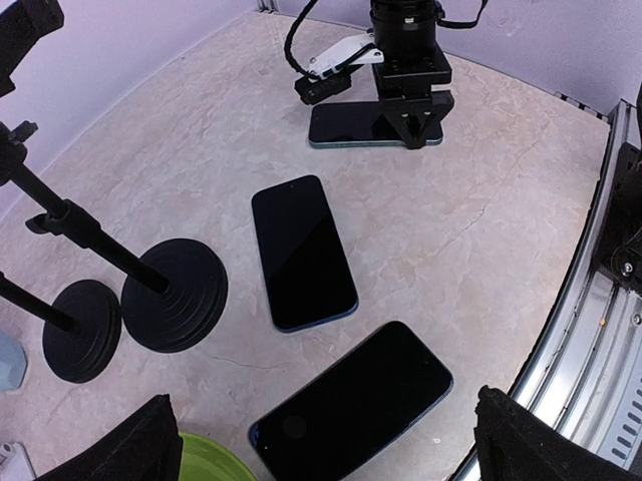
(1) What's the distance from my viewpoint to pixel 355,158? Use a full sentence.
Solution: Measured from the camera, pixel 355,158 is 36.3 cm away.
(2) Roughly how far is pixel 426,172 from pixel 342,345 in the actual scene? Use a full sentence.
Solution: Measured in 3D, the distance from pixel 426,172 to pixel 342,345 is 18.8 cm.
(3) Of pixel 71,179 and pixel 321,142, which is a longer way from the camera? Use a full sentence.
Solution: From the camera's viewpoint, the farther of pixel 71,179 and pixel 321,142 is pixel 71,179.
(4) depth from camera for pixel 426,172
Use a full sentence.
Solution: Pixel 426,172 has a depth from the camera of 34.0 cm.
(5) Give an estimate of the distance between pixel 321,142 and pixel 355,158. Use a full sentence.
Solution: The direct distance between pixel 321,142 and pixel 355,158 works out to 4.3 cm.
(6) Which is nearer to us in this shot, pixel 342,345 or pixel 240,58? Use a full sentence.
Solution: Measured from the camera, the closer of pixel 342,345 and pixel 240,58 is pixel 342,345.
(7) Range to pixel 220,407? Use a full sentence.
Solution: The z-distance from the camera to pixel 220,407 is 25.3 cm.
(8) Not the pixel distance, the real one: how far is pixel 71,179 from pixel 240,58? Use a full sentence.
Solution: As the crow flies, pixel 71,179 to pixel 240,58 is 33.6 cm.
